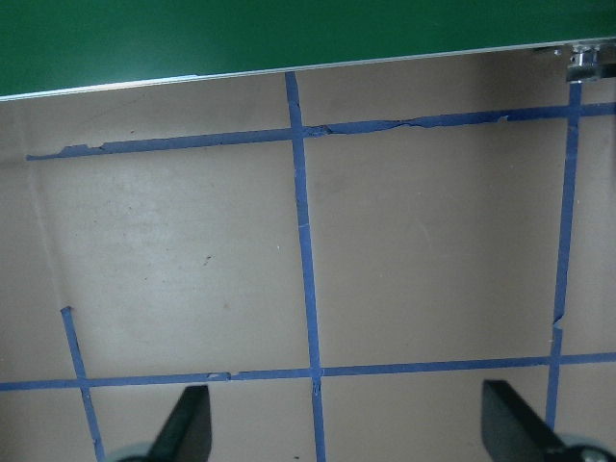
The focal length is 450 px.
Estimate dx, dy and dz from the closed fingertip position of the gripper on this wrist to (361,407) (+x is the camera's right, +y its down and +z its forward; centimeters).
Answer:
(4.2, 12.9, 31.2)

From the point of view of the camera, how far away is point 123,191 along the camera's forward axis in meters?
0.418

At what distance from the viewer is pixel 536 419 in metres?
0.118

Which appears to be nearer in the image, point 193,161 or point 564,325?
point 193,161

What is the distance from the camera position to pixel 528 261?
422mm

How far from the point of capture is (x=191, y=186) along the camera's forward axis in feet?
1.361

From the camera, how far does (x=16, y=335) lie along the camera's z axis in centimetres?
46.5

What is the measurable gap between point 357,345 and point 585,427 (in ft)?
0.855

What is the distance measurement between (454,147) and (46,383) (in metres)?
0.483

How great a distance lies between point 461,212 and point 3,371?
50.2cm

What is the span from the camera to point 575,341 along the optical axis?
1.452 feet

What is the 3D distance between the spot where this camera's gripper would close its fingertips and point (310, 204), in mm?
268

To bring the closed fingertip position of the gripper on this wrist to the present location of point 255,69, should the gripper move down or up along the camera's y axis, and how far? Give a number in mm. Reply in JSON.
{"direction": "up", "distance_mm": 170}

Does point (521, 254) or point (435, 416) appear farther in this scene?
point (435, 416)

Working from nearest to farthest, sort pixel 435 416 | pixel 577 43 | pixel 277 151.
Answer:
pixel 577 43 → pixel 277 151 → pixel 435 416

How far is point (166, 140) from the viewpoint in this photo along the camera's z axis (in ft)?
1.326

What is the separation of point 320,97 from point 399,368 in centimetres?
27.8

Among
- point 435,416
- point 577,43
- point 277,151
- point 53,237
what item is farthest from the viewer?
point 435,416

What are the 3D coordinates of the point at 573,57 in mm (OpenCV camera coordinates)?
(199, -131, 336)

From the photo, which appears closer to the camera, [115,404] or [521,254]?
[521,254]

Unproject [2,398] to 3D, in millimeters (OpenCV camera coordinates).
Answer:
(-338, 185, 488)

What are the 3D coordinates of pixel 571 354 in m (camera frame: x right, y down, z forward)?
(0.262, 0.124, 0.447)

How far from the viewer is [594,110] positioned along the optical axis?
382 mm

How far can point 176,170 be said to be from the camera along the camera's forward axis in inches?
16.19

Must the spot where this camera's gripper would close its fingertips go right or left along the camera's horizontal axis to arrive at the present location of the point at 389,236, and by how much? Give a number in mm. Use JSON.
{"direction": "right", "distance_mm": 63}

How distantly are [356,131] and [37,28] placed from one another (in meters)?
0.254

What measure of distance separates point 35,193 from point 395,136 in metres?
0.340
